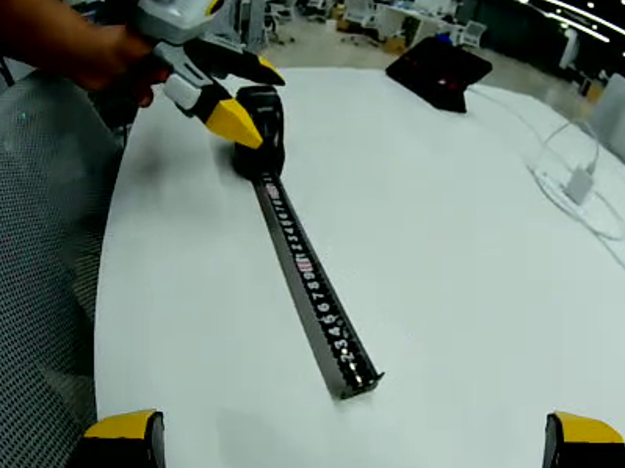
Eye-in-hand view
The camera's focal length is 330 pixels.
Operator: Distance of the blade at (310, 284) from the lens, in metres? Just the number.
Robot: 0.239
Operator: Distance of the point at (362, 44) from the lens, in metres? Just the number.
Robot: 3.589
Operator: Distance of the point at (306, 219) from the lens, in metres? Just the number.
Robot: 0.302
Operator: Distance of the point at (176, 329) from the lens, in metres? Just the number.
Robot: 0.211
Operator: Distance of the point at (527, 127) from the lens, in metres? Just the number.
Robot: 0.577
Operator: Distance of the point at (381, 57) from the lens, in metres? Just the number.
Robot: 3.252
